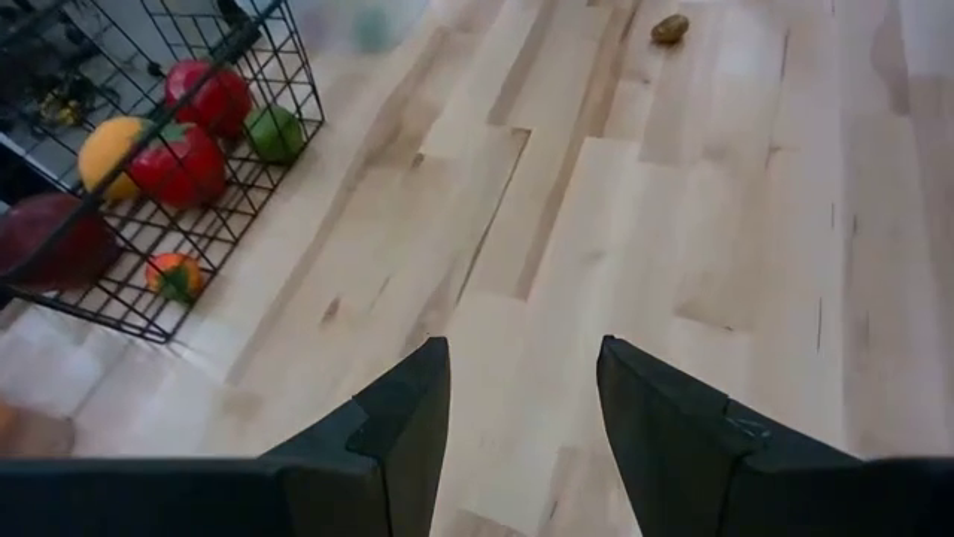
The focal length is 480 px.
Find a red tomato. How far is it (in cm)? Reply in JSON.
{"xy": [176, 170], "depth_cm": 37.0}
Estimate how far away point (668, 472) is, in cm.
7.4
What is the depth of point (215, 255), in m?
0.380
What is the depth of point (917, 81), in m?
0.360
